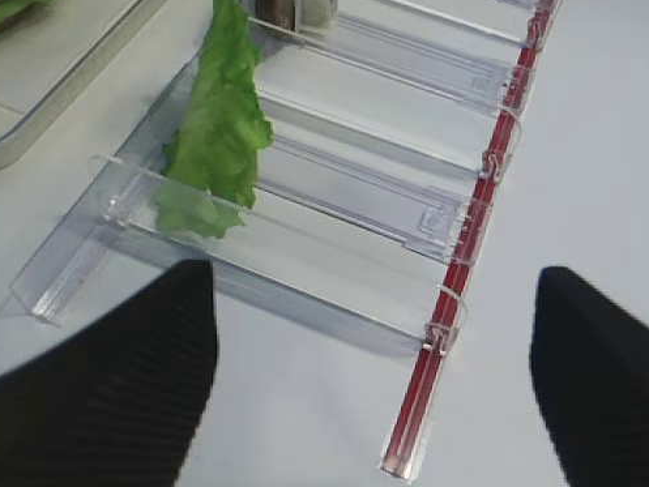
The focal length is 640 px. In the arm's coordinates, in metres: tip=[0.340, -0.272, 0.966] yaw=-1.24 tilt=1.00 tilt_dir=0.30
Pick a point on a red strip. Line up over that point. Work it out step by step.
Red strip: at (398, 458)
Going straight down, the gripper lands at: (357, 468)
Error right in the picture ≈ 0.017 m
Error up in the picture ≈ 0.004 m
Picture right, in the arm's axes = (cos(yaw), sin(yaw)) = (cos(-1.24), sin(-1.24)) = (0.325, -0.946)
Picture up, in the arm's axes = (-sin(yaw), cos(yaw)) = (0.946, 0.325)
Move = error right * picture right + error up * picture up = 0.017 * (0.325, -0.946) + 0.004 * (0.946, 0.325) = (0.009, -0.015) m
Target = tip + move = (0.340, -0.272) + (0.009, -0.015) = (0.349, -0.287) m
Length of the move = sqrt(0.009^2 + (-0.015)^2) = 0.017 m
Already lined up (within 0.02 m)? 0.017 < 0.02, so yes
